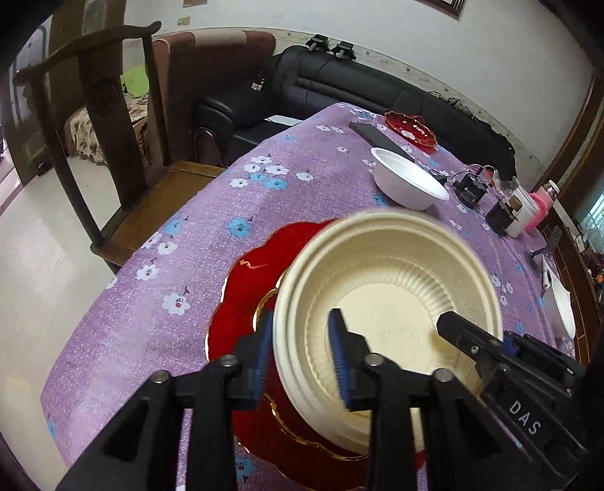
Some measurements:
Question: How far off is point x=316, y=78 from whoever took this picture? Write numbers in words.
Answer: one hundred fourteen centimetres

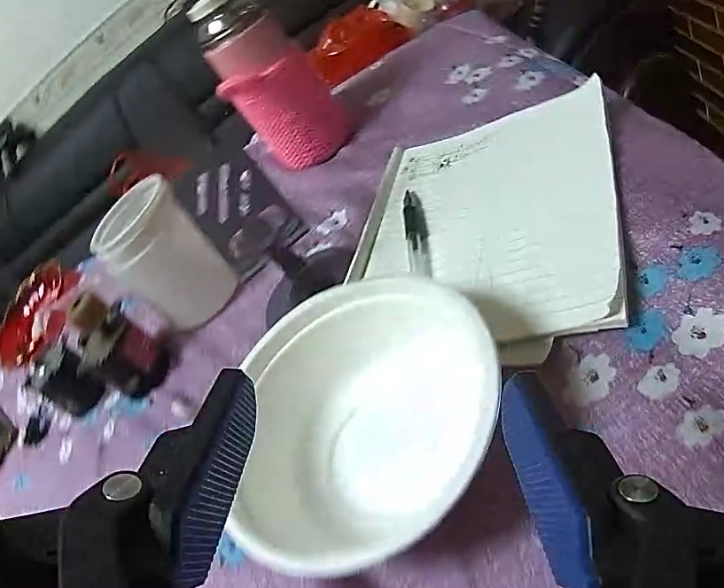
Question: How far off is point x=301, y=512 from whoever took this picture? Write numbers in words.
Answer: twenty-six centimetres

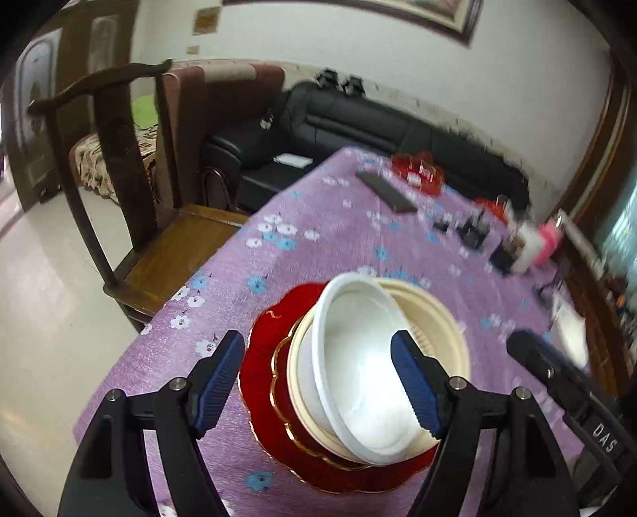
Question: How far off is point x=282, y=275 from whoever took this picture? Write numbers in words.
Answer: twenty-eight centimetres

